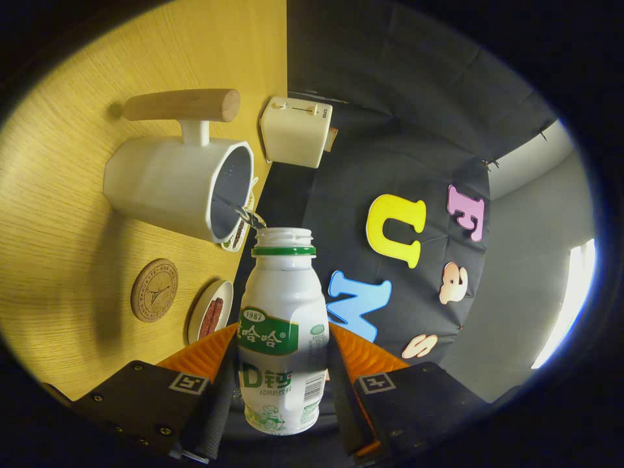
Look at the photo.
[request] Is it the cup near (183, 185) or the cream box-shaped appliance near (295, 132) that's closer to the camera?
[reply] The cup.
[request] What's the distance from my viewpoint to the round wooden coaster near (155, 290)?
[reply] Approx. 185 millimetres.
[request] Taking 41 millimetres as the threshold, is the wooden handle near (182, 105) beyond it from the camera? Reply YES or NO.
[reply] YES.
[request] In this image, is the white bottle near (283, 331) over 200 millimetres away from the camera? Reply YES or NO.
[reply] NO.
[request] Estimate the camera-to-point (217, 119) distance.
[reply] Approx. 81 millimetres.
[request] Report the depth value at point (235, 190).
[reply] Approx. 155 millimetres.
